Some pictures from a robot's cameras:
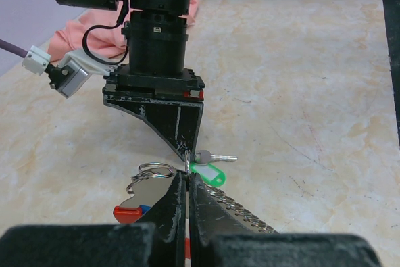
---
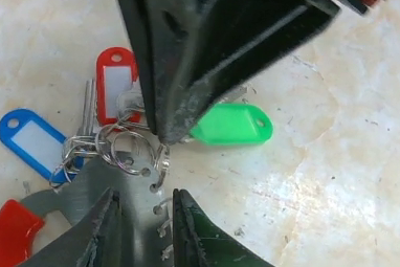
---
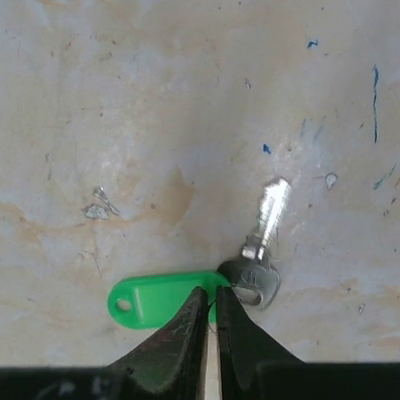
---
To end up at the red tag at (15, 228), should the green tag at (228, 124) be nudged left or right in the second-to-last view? left
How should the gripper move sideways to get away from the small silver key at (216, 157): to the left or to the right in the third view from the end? left
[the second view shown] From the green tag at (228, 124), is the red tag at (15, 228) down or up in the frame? down
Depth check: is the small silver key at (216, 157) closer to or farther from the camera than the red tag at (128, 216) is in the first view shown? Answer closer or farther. farther
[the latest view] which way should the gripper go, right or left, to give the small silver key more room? left
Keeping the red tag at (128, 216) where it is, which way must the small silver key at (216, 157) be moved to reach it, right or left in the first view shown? left
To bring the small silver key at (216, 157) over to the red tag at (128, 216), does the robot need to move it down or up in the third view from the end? down
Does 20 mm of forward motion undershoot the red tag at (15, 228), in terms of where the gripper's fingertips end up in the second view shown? no
